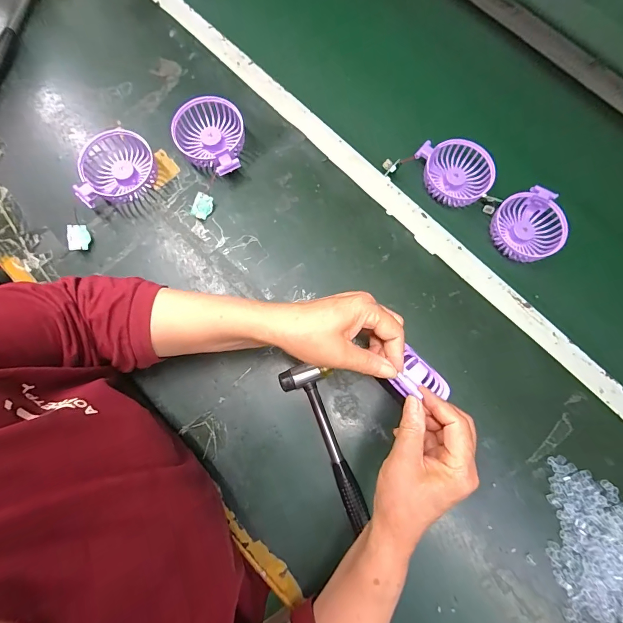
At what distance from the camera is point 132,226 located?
0.465 m

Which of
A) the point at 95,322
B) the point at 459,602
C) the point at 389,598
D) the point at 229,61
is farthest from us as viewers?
the point at 229,61

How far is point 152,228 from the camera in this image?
0.466 m

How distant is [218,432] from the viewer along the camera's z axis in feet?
1.352

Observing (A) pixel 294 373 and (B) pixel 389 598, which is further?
(A) pixel 294 373

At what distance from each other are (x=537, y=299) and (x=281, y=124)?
418 millimetres

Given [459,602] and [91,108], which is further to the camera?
[91,108]

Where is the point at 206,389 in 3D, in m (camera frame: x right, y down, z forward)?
(-0.124, 0.092, 0.423)

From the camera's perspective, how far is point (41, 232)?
46.3 cm

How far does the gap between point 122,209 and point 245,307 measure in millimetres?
276

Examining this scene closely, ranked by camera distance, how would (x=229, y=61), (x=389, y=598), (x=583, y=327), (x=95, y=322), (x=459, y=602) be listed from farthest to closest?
(x=229, y=61) > (x=583, y=327) > (x=459, y=602) > (x=95, y=322) > (x=389, y=598)

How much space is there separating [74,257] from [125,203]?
0.307 ft

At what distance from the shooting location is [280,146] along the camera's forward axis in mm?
487

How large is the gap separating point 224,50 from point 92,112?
0.207 m

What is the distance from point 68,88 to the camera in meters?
0.505

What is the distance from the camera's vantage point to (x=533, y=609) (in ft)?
1.230

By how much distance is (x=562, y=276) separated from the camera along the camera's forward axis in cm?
49.6

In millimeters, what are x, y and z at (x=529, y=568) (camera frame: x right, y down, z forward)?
(231, 273, 380)

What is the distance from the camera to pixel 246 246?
46.0 cm

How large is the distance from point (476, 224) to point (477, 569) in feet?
1.364

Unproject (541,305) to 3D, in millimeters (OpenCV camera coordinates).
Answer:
(303, -7, 472)

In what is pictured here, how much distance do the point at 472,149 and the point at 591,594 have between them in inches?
20.95

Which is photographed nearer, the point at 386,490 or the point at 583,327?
the point at 386,490
